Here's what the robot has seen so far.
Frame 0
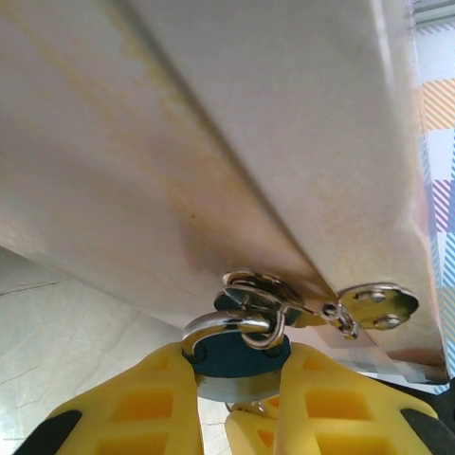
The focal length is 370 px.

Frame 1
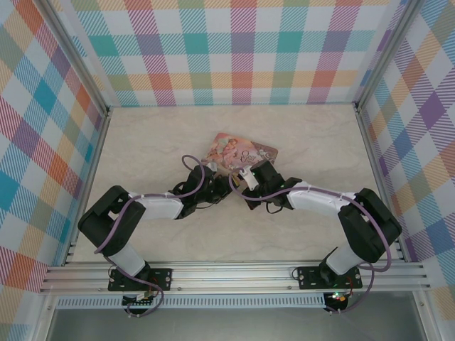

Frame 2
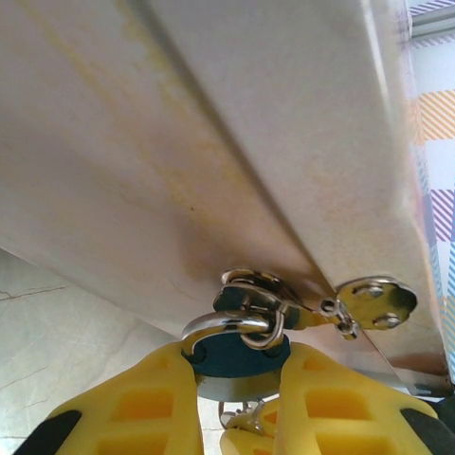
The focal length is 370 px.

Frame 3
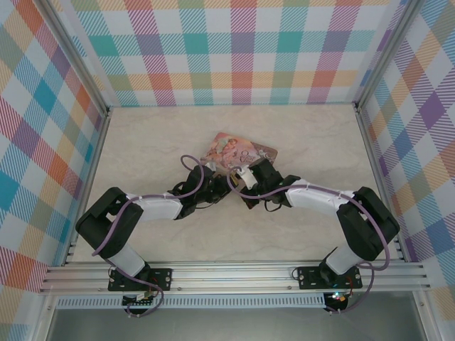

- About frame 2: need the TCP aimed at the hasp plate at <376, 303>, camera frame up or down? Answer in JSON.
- {"value": "up"}
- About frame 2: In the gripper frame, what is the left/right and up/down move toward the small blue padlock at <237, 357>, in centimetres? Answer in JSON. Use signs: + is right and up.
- {"right_cm": -0.1, "up_cm": 1.1}
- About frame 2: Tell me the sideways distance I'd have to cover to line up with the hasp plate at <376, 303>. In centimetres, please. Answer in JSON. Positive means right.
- {"right_cm": 2.5}
